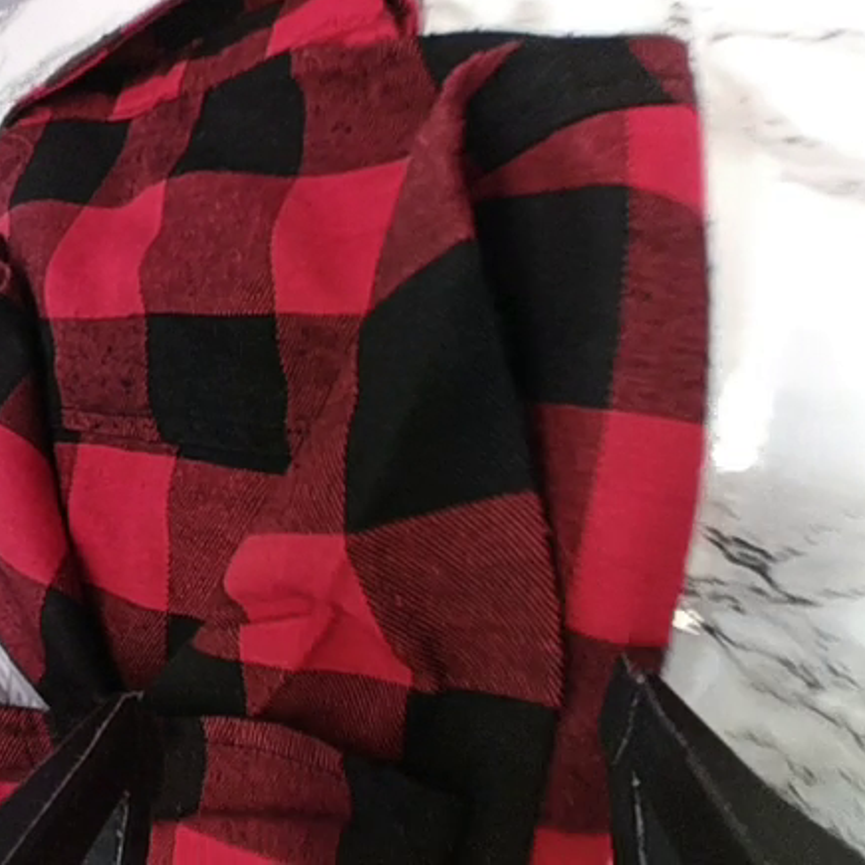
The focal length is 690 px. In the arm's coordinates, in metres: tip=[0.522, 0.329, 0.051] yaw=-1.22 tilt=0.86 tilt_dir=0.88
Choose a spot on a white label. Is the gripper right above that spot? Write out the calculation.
White label: at (2, 681)
Spot straight below the gripper: (436, 700)
Error right in the image ≈ -0.139 m
Error up in the image ≈ -0.015 m (measured in the arm's xy plane; from this camera angle, the point appears above the landing spot)
Image right, in the arm's axes = (cos(yaw), sin(yaw)) = (cos(-1.22), sin(-1.22)) = (0.344, -0.939)
Image up, in the arm's axes = (-sin(yaw), cos(yaw)) = (0.939, 0.344)
Move = error right × image right + error up × image up = -0.139 × (0.344, -0.939) + (-0.015) × (0.939, 0.344) = (-0.062, 0.125) m
Goal = tip + move = (0.522, 0.329) + (-0.062, 0.125) = (0.460, 0.454) m
Distance to move = √((-0.062)² + 0.125²) = 0.140 m
Lined up (within 0.02 m)? 0.140 ≥ 0.02, so no
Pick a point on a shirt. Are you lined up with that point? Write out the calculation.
Shirt: at (316, 417)
Spot straight below the gripper: (436, 700)
Error right in the image ≈ -0.021 m
Error up in the image ≈ 0.053 m
Image right, in the arm's axes = (cos(yaw), sin(yaw)) = (cos(-1.22), sin(-1.22)) = (0.344, -0.939)
Image up, in the arm's axes = (-sin(yaw), cos(yaw)) = (0.939, 0.344)
Move = error right × image right + error up × image up = -0.021 × (0.344, -0.939) + 0.053 × (0.939, 0.344) = (0.043, 0.038) m
Goal = tip + move = (0.522, 0.329) + (0.043, 0.038) = (0.565, 0.367) m
Distance to move = √(0.043² + 0.038²) = 0.057 m
Lined up (within 0.02 m)? 0.057 ≥ 0.02, so no
